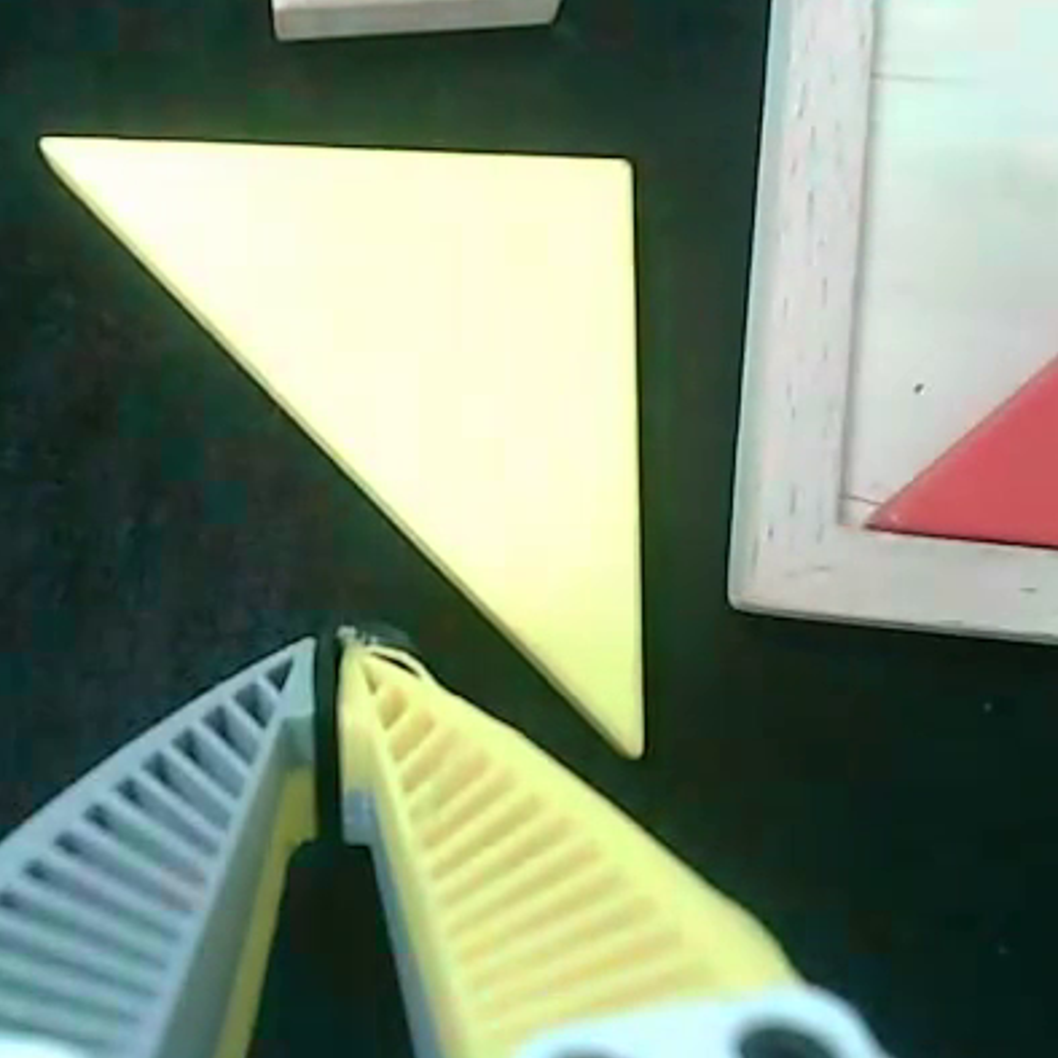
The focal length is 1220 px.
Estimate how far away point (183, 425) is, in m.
0.14
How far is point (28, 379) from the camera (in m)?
0.14
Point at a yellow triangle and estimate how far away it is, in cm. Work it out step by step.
Position in the image: (447, 350)
Edges: (331, 455), (629, 164)
Apparent size = √((629 - 331)² + (455 - 164)²) = 417 px
Actual size ≈ 4.9 cm
Distance = focal length · actual size / apparent size = 1220 · 4.9 / 417 = 14.3 cm
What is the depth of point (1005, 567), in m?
0.14
